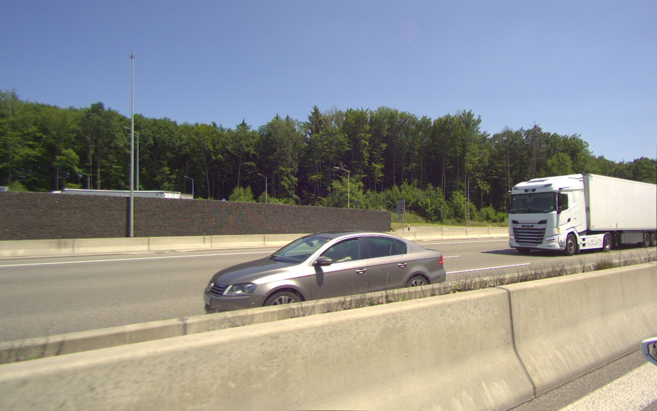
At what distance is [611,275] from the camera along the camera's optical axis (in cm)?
410

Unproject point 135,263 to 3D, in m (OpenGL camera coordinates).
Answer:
(-7.83, -2.14, -13.51)

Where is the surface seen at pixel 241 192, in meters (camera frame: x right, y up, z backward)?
(-20.54, 3.32, -77.47)

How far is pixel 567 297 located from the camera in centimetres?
347

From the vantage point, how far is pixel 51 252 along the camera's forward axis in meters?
17.1

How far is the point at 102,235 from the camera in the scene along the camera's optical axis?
71.3 feet

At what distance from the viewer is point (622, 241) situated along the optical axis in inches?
919

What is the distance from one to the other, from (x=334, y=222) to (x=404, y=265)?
2694cm

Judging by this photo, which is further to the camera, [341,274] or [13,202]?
[13,202]

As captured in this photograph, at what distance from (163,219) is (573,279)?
24.6 m

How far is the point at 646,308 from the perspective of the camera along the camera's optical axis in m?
4.31

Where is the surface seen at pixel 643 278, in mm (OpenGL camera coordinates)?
(4230, -919, -4554)

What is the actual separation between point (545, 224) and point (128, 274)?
61.9 feet

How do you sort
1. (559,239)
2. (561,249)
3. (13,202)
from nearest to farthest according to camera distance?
1. (559,239)
2. (561,249)
3. (13,202)

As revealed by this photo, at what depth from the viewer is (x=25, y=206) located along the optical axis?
1987 centimetres

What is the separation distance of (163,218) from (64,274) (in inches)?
541

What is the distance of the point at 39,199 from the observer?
20.2 meters

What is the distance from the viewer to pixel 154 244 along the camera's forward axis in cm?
1980

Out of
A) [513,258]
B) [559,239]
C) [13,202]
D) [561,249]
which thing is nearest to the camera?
[513,258]

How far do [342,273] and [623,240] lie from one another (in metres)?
22.9

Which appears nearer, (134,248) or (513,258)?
(513,258)

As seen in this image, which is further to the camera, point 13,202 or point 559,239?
point 13,202

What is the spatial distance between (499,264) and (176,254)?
14.4 meters
